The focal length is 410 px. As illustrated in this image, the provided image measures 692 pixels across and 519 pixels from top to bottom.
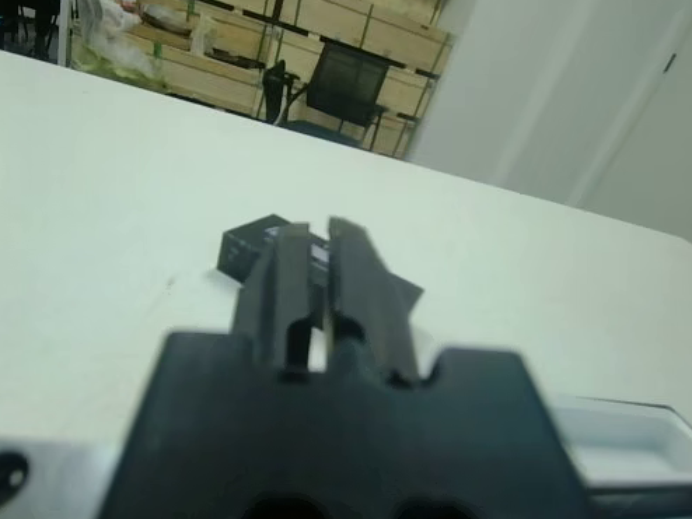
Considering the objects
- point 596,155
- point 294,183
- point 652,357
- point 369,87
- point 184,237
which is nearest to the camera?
point 184,237

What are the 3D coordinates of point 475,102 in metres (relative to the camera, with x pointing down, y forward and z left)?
(-0.914, 2.475, -0.751)

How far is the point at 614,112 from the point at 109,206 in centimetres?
299.5

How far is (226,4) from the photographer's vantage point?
2369 mm

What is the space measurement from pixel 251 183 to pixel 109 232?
0.164 m

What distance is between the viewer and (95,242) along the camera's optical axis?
8.74 inches

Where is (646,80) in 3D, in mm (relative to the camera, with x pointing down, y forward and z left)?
(-1035, 2496, -1730)

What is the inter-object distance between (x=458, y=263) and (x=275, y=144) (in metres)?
0.293

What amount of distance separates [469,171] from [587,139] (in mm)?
709

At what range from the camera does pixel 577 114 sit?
253.9 centimetres

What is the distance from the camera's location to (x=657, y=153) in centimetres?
238.4

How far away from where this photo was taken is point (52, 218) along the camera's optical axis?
0.751ft

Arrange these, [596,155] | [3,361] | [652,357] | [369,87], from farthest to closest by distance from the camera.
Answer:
[596,155] → [369,87] → [652,357] → [3,361]

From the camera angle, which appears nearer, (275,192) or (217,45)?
(275,192)

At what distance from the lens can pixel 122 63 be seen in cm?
196.4

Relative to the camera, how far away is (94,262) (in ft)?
0.680

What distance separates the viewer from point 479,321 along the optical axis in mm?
287

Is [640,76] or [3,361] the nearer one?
[3,361]

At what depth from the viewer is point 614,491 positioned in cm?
16.1

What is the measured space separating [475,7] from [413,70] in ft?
1.515

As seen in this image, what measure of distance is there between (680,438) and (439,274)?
0.172m

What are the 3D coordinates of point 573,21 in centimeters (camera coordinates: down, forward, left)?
(-128.9, 232.4, -122.8)

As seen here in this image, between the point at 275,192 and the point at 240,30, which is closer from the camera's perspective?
the point at 275,192
